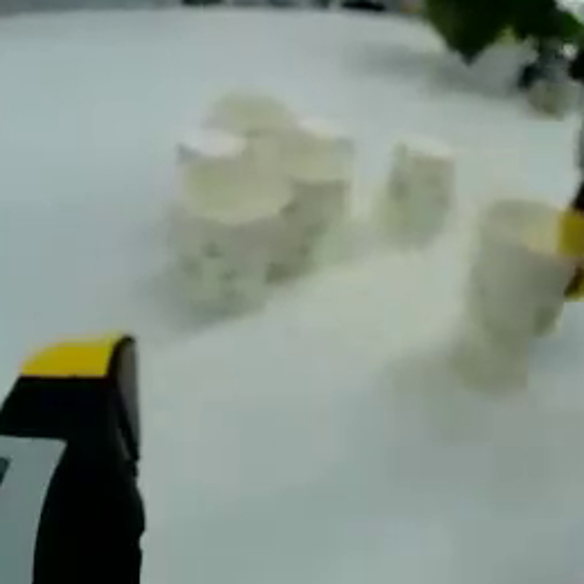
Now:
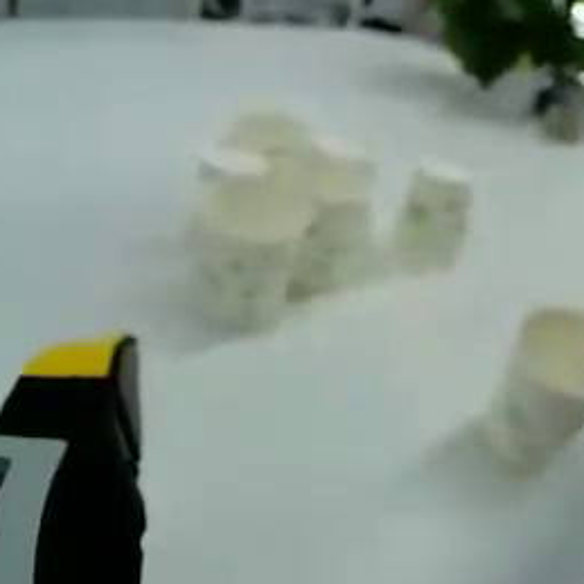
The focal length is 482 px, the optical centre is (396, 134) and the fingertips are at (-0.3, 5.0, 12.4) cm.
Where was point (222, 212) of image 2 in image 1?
[196, 195]
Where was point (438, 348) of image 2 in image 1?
[424, 324]
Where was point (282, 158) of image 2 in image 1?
[261, 139]
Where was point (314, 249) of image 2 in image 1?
[292, 228]
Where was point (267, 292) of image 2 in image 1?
[247, 274]
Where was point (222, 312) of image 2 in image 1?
[201, 296]
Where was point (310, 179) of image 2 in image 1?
[286, 158]
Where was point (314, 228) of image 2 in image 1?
[291, 208]
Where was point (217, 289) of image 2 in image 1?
[195, 273]
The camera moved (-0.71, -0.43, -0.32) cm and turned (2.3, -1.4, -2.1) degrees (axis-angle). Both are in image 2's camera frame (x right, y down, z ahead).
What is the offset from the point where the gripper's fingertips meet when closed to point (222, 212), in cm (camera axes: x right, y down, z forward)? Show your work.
In image 1: (196, 195)
Lens distortion: too large to triangulate
Estimated depth ≈ 27.3 cm
Right of the camera ≈ -10.5 cm
Down from the camera ≈ 4.7 cm
Offset = (right, down, depth) − fingertips = (-10.5, 4.7, 27.3) − (-0.3, 5.0, 12.4) = (-10.2, -0.3, 14.9) cm
Between the fingers? no
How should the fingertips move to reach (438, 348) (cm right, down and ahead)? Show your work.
In image 1: (424, 324)
Lens distortion: too large to triangulate
Estimated depth ≈ 31.8 cm
Right of the camera ≈ 3.0 cm
Down from the camera ≈ 15.2 cm
Offset = (right, down, depth) − fingertips = (3.0, 15.2, 31.8) − (-0.3, 5.0, 12.4) = (3.3, 10.2, 19.4) cm
Between the fingers? no
